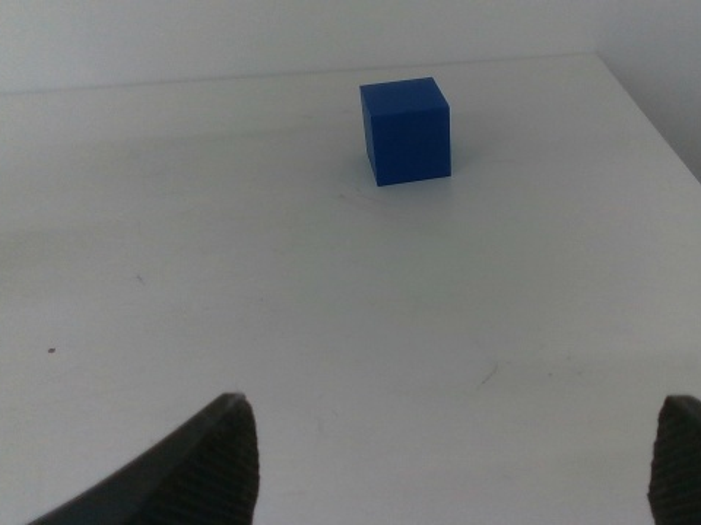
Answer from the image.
(1) Where does the blue cube sit, left or right, with respect to the gripper? Tell me briefly.
Solution: Should be left.
(2) How far does the TCP still need to travel forward to reach the level of the blue cube? A rough figure will do. Tell me briefly.
Solution: 328 mm forward.
